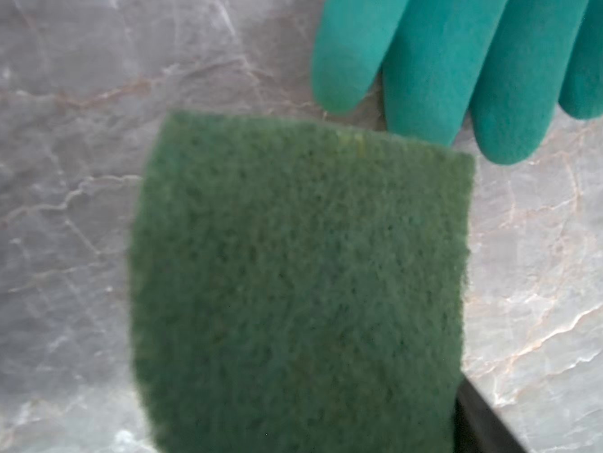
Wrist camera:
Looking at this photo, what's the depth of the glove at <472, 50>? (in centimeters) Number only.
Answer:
7.0
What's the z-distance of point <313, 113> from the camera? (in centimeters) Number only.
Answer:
9.5
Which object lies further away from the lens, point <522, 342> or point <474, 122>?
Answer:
point <522, 342>
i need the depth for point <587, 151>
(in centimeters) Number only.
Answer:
9.6
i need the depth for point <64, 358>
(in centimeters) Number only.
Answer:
11.8
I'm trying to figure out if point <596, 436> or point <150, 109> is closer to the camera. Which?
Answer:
point <150, 109>
